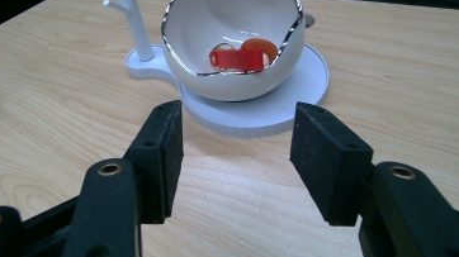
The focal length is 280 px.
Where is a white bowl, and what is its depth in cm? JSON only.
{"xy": [240, 5], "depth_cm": 30.3}
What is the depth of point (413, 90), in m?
0.282
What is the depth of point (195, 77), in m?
0.239
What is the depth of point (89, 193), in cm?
6.0
